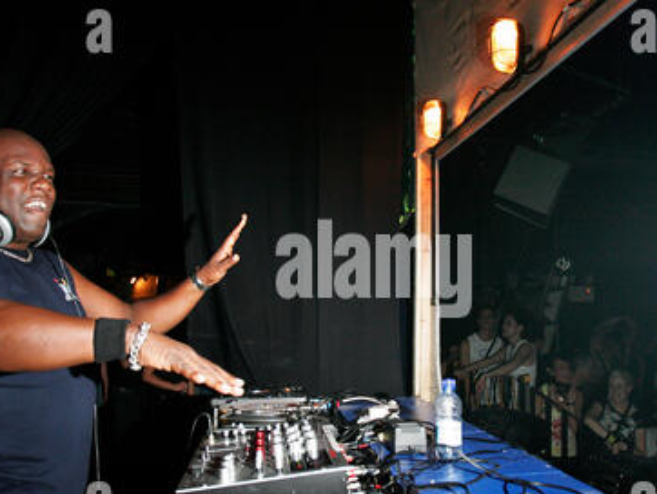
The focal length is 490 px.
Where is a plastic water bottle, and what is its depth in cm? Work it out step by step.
Position in the image: (447, 422)
Opposite edges: (447, 380), (447, 458)
Span in pixels = 458 - 380 = 78 px
Actual span: about 21.5 cm
Depth = focal length * actual span / span in pixels = 490 * 21.5 / 78 = 135.1 cm
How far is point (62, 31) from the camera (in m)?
1.92
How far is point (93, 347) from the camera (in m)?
0.78
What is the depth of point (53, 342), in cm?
76.7
